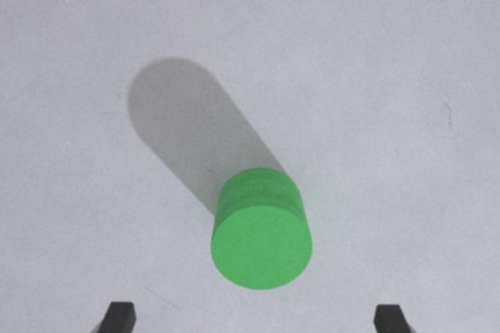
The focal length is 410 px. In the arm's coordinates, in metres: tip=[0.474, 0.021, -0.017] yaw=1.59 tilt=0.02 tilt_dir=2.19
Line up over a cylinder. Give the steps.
Cylinder: pixel (260, 230)
Where the gripper would land: (253, 231)
Offset right in the picture ≈ 0.004 m
Offset up in the picture ≈ 0.000 m
Picture right, in the arm's axes = (cos(yaw), sin(yaw)) = (cos(1.59), sin(1.59)) = (-0.019, 1.000)
Picture up, in the arm's axes = (-sin(yaw), cos(yaw)) = (-1.000, -0.019)
Move = offset right * picture right + offset up * picture up = 0.004 * (-0.019, 1.000) + 0.000 * (-1.000, -0.019) = (0.000, 0.004) m
Goal = tip + move = (0.474, 0.021) + (0.000, 0.004) = (0.474, 0.025) m
Distance to move = sqrt(0.000^2 + 0.004^2) = 0.004 m
Already lined up (within 0.02 m)? 0.004 < 0.02, so yes
